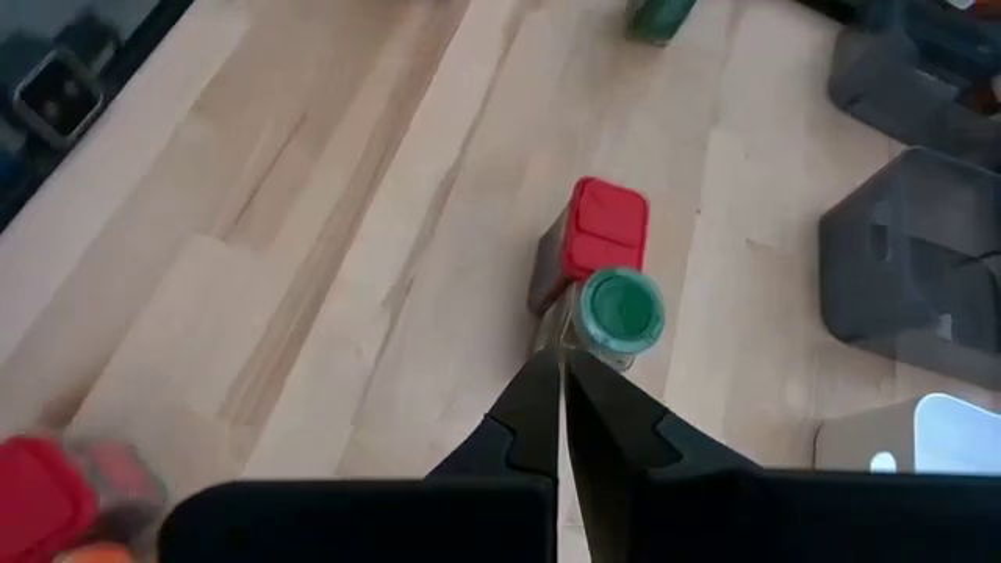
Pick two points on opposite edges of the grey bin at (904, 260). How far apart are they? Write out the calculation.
Real size ≈ 16.4 cm
Edge pixels: (910, 149), (910, 363)
Size in pixels = 363 − 149 = 214 px
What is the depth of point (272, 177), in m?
0.34
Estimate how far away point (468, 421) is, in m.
0.31
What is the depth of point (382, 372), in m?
0.31
